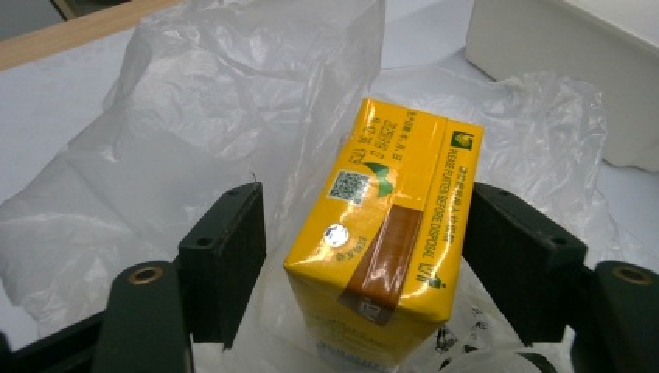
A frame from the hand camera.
How much more depth does the spot at (474,142) have than the spot at (557,280)?
A: 21mm
B: 44mm
=> A
How much more depth does the spot at (606,115) have than the spot at (348,148)?
A: 186mm
B: 125mm
=> B
What's the distance to the spot at (513,260) from the camera position?
A: 75mm
B: 123mm
=> A
Estimate depth: the spot at (510,209).
A: 40mm
B: 20mm
C: 79mm
D: 155mm
=> C
What's the length of the vector from the spot at (510,209) to the spot at (532,223) (mm)?
=> 7mm.
Please tell me the depth of the spot at (532,223) as seen from the camera.
A: 135mm
B: 73mm
=> B
Length of the straight line joining the spot at (513,260) and the spot at (606,115)?
A: 202mm
B: 404mm
=> A
